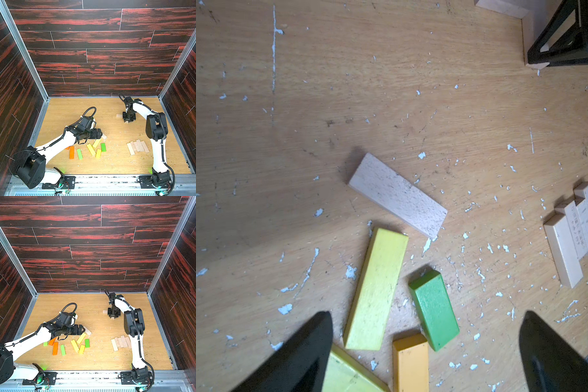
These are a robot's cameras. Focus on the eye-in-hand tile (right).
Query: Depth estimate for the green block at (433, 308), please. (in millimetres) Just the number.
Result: 196
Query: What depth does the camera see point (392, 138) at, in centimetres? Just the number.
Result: 20.4
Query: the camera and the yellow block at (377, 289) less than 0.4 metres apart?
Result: yes
